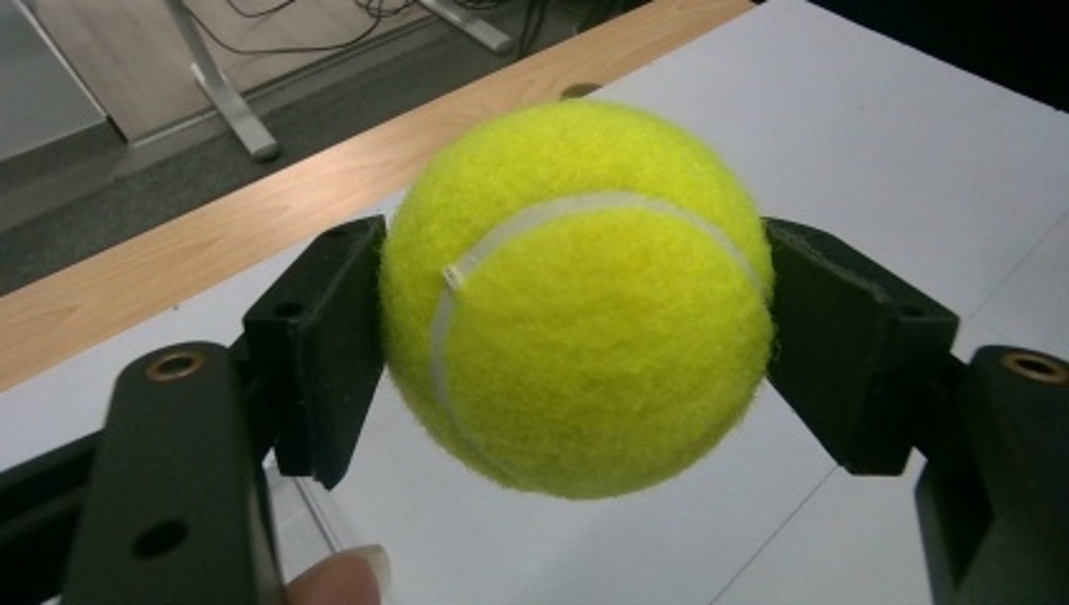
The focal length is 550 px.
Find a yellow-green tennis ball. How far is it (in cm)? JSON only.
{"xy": [576, 263], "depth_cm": 7.9}
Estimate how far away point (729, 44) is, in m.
0.490
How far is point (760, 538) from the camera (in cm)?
23.9
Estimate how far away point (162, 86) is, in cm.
162.9
